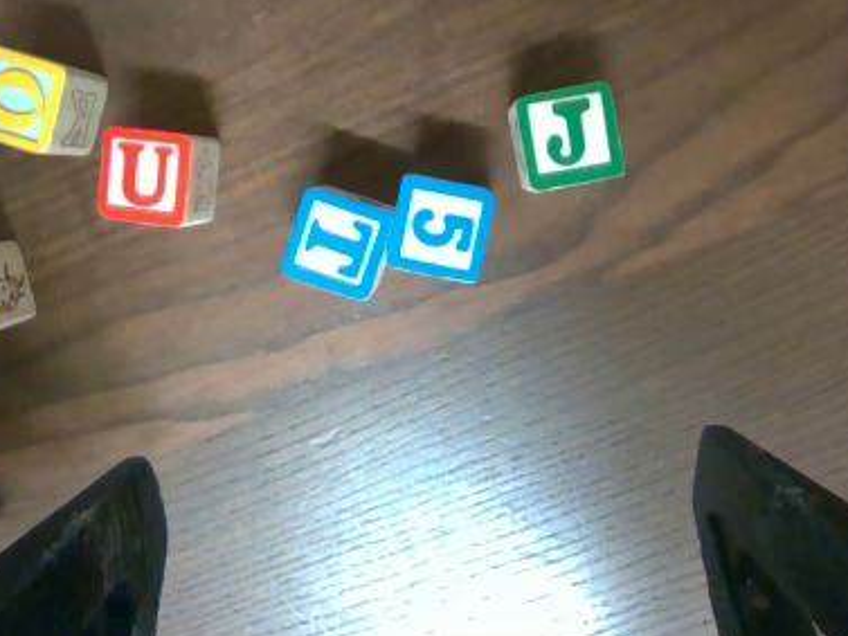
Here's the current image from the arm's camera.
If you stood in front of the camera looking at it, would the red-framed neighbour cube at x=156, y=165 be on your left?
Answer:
No.
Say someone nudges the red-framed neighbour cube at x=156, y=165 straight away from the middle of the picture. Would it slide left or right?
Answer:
Left.
